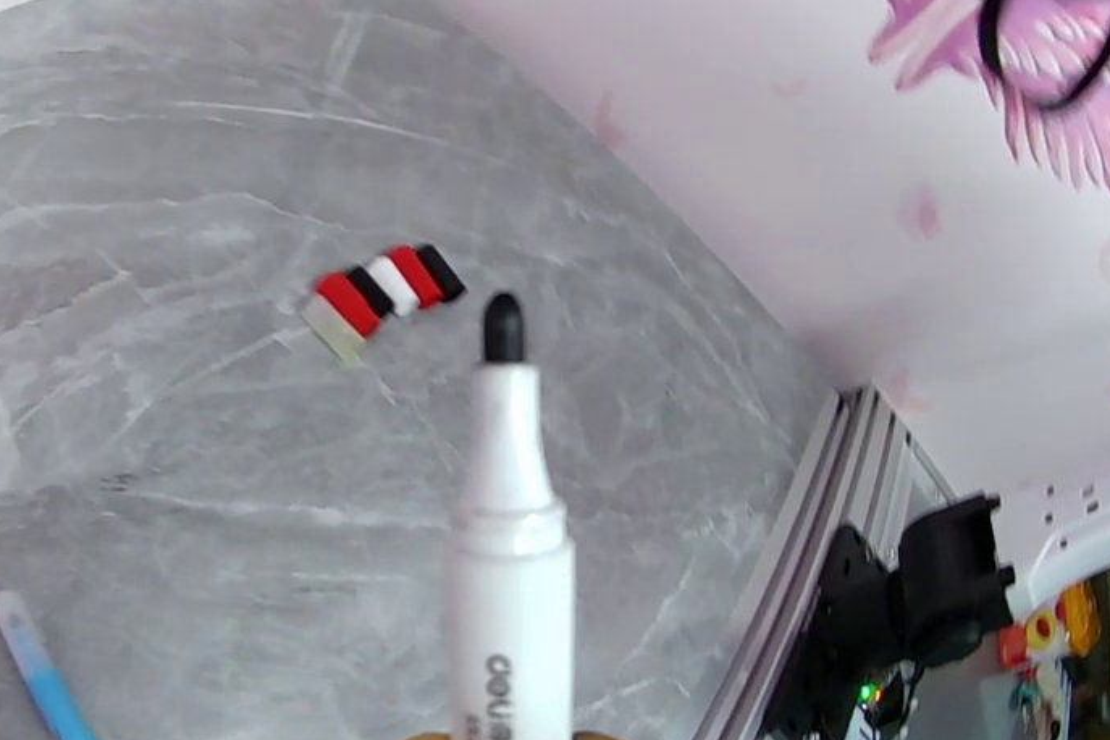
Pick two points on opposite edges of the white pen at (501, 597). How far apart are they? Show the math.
Actual size ≈ 1.4 cm
Edges: (446, 597), (574, 597)
Apparent size = 574 − 446 = 128 px
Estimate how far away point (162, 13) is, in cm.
40.1
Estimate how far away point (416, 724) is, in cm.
27.2
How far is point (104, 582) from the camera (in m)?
0.233
